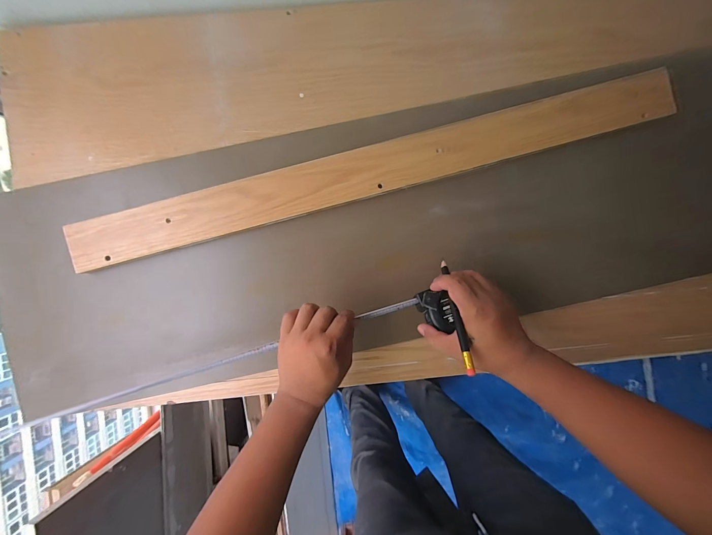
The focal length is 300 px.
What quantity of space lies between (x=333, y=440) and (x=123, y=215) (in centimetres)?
98.9

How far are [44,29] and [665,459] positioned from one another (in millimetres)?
950

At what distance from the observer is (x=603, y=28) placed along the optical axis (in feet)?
1.596

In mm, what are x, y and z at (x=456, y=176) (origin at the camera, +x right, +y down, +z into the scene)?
(158, -142, 471)

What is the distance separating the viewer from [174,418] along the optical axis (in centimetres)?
75.8

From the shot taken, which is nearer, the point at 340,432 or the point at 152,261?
the point at 152,261

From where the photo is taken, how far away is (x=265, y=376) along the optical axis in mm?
492

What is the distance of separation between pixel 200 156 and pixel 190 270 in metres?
0.182

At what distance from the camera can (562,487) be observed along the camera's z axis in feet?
3.543

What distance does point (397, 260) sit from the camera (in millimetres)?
519

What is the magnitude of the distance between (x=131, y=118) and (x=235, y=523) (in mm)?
568

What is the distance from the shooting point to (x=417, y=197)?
19.35 inches

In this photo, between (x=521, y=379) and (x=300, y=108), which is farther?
(x=300, y=108)

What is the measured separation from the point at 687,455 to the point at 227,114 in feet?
2.233

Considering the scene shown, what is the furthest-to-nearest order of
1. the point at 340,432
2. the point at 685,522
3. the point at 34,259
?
the point at 340,432 > the point at 34,259 > the point at 685,522

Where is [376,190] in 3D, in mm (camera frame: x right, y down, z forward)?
(31, -118, 466)

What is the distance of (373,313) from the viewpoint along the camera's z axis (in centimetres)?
42.8

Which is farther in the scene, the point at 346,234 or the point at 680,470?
the point at 346,234

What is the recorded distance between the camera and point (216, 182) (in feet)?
1.608

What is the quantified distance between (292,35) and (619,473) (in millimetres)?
688

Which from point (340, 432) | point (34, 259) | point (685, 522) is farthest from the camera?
point (340, 432)

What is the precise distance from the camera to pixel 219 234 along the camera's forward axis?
17.90 inches

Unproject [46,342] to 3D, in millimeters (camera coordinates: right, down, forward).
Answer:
(-515, 125, 500)
